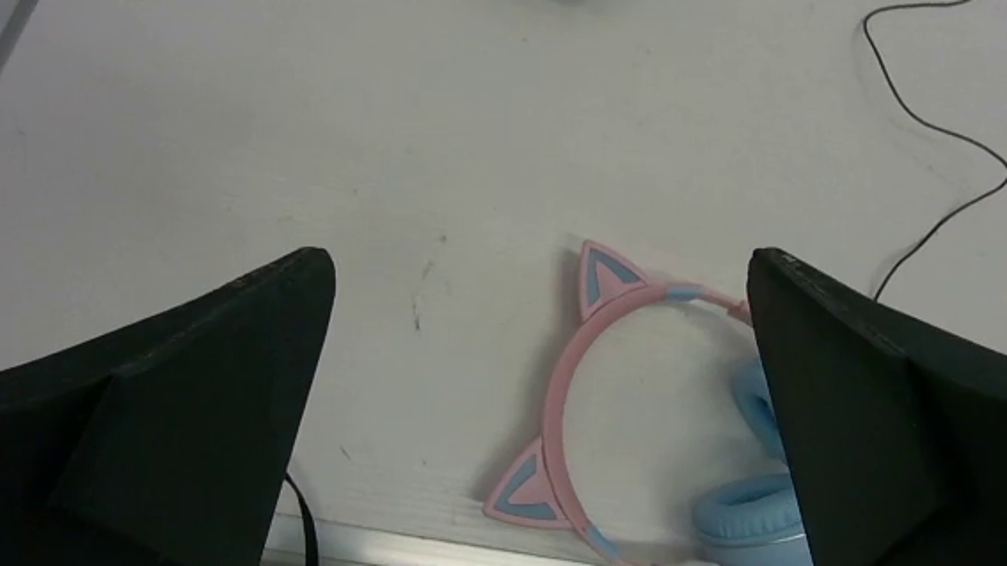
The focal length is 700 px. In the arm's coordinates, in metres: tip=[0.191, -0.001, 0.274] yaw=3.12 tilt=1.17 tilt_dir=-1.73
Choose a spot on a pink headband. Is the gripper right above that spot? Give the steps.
Pink headband: pixel (535, 495)
Going straight down, the gripper lands at: (416, 331)
Gap right in the image ≈ 0.073 m
Gap up in the image ≈ -0.095 m
Image right, in the arm's axes = (cos(yaw), sin(yaw)) = (cos(3.12), sin(3.12)) = (-1.000, 0.022)
Image up, in the arm's axes = (-sin(yaw), cos(yaw)) = (-0.022, -1.000)
Move = gap right × image right + gap up × image up = 0.073 × (-1.000, 0.022) + (-0.095) × (-0.022, -1.000) = (-0.071, 0.097) m
Goal = tip + move = (0.191, -0.001) + (-0.071, 0.097) = (0.120, 0.096) m
Distance to move = √((-0.071)² + 0.097²) = 0.120 m
Lined up (within 0.02 m)? 0.120 ≥ 0.02, so no
